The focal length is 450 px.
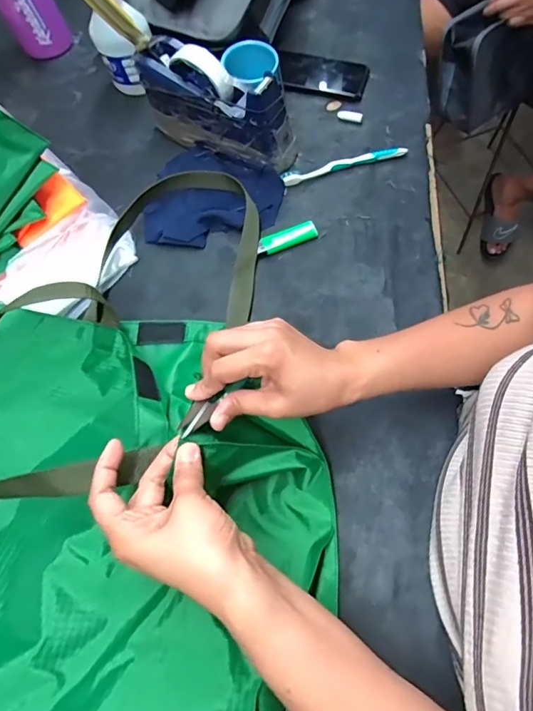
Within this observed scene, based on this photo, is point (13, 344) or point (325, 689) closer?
point (325, 689)

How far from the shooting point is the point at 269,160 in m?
0.555

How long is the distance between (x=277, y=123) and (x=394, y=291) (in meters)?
0.252

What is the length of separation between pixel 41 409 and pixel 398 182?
48.2cm

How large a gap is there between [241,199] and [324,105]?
0.224 metres

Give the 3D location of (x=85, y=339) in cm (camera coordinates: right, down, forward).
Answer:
(-17.9, -2.3, 48.9)

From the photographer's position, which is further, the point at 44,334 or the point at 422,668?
the point at 44,334

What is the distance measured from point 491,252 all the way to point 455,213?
171 millimetres

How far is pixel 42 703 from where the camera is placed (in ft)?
1.204

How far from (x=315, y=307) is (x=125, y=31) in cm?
40.0

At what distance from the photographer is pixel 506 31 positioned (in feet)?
2.360

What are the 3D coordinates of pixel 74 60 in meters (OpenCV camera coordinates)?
(-0.301, -0.471, 0.694)

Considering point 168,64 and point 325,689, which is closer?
point 325,689

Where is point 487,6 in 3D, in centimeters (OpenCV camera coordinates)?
(41.1, -65.5, 70.1)

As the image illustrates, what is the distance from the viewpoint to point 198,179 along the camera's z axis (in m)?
0.560

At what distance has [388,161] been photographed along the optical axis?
1.816 ft

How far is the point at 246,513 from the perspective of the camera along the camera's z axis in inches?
17.45

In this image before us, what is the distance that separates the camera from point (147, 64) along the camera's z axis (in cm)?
52.8

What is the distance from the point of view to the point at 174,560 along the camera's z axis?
1.025 feet

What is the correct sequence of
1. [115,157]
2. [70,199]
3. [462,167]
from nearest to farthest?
1. [70,199]
2. [115,157]
3. [462,167]

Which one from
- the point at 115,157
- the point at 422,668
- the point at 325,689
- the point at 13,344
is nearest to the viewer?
the point at 325,689

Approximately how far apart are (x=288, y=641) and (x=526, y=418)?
0.637 ft

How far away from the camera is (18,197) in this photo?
51.3cm
